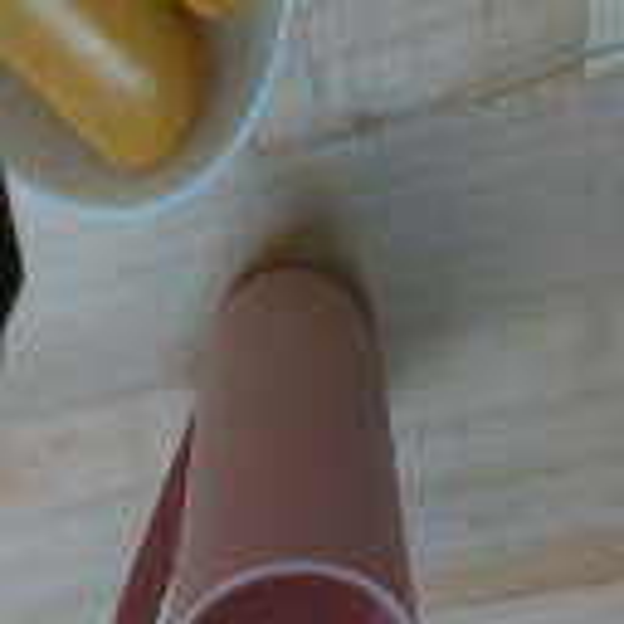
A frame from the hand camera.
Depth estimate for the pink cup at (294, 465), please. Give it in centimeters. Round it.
17
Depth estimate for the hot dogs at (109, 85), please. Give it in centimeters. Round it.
15
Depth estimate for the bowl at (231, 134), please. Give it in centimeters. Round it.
15
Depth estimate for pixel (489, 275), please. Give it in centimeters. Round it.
23
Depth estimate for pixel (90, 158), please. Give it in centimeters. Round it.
17
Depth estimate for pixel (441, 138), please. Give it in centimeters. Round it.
21
